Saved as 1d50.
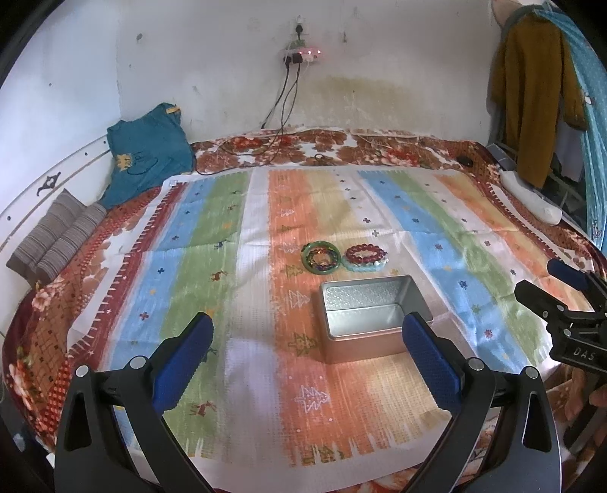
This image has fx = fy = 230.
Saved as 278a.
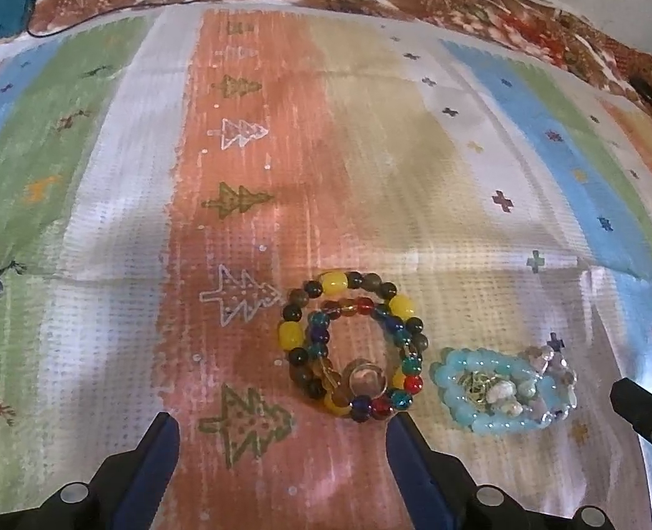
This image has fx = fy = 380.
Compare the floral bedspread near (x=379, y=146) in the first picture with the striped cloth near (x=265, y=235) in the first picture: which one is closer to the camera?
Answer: The striped cloth
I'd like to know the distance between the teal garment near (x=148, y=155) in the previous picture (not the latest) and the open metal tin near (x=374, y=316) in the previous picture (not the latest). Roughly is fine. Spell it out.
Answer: Ninety-eight centimetres
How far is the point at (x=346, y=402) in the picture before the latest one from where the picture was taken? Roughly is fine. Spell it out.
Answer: Twenty-four centimetres
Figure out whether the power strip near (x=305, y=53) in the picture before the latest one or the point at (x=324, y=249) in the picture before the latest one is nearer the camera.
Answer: The point at (x=324, y=249) in the picture before the latest one
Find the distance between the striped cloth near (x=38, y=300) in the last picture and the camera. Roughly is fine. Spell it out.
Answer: Sixteen centimetres
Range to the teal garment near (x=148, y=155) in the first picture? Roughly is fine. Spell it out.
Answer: Seventy-three centimetres
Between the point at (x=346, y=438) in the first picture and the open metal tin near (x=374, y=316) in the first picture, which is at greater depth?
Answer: The open metal tin near (x=374, y=316) in the first picture
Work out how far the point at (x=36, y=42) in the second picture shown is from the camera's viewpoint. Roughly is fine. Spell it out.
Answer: Thirty-six centimetres
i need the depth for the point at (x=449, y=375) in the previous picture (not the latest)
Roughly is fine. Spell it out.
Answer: Six centimetres
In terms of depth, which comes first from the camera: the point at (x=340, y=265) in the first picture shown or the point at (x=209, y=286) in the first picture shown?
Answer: The point at (x=209, y=286) in the first picture shown
